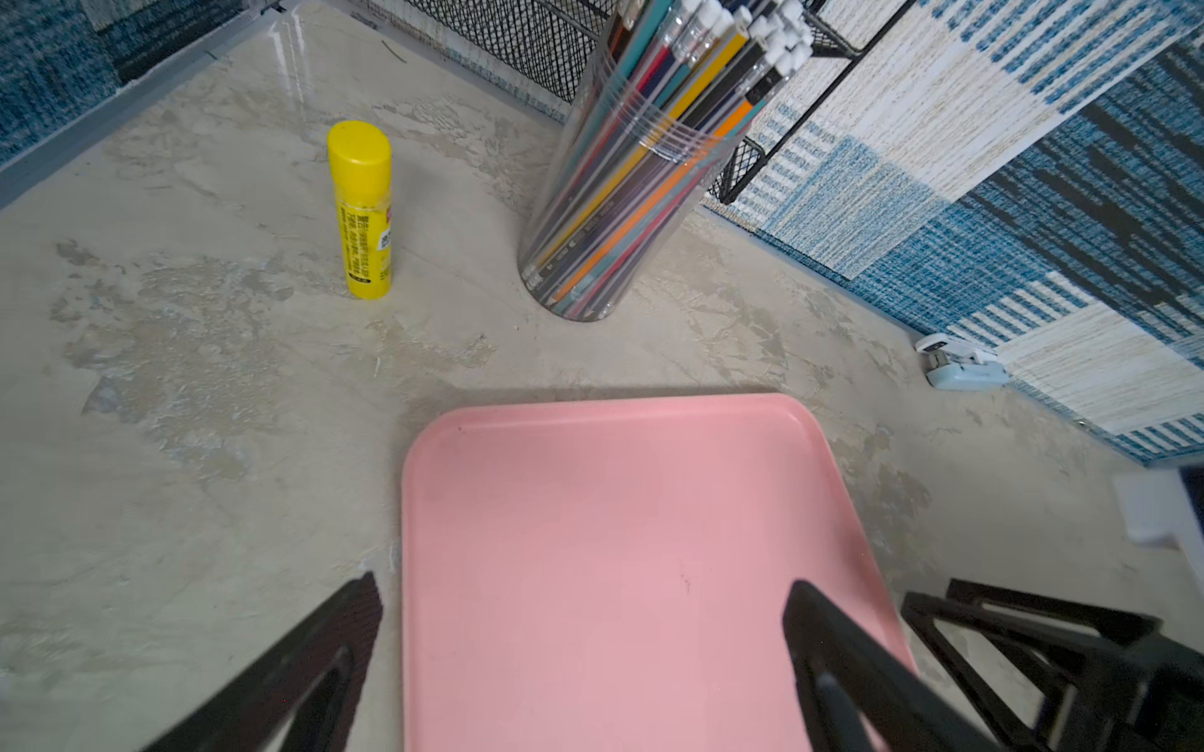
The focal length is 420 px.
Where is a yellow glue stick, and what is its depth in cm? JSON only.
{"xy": [361, 208], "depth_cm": 19.3}
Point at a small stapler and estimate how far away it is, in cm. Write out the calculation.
Location: (964, 368)
Opposite edges: (962, 339), (962, 390)
Apparent size = 390 - 339 = 51 px
True size: about 5.4 cm
Distance = focal length * true size / apparent size = 420 * 5.4 / 51 = 44.5 cm
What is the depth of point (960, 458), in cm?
40.7
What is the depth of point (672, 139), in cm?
17.5
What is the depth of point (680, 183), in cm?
19.9
